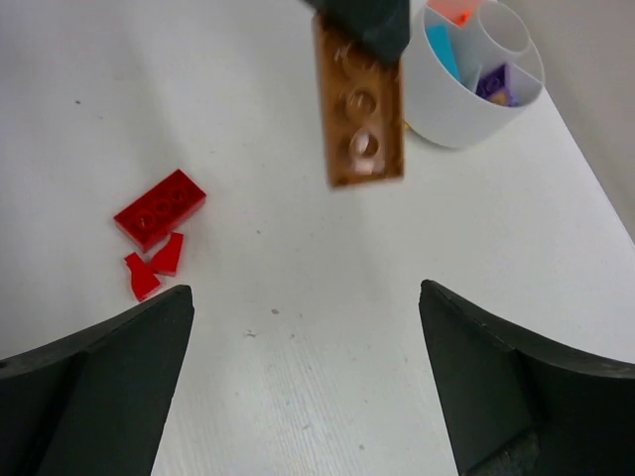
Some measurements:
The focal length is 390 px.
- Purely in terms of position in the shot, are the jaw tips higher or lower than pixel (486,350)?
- Higher.
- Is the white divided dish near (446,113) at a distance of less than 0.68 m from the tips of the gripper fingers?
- Yes.
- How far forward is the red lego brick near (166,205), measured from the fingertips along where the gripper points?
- 134 mm.
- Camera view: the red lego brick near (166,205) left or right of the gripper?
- Left.
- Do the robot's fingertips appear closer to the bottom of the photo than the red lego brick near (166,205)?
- Yes.
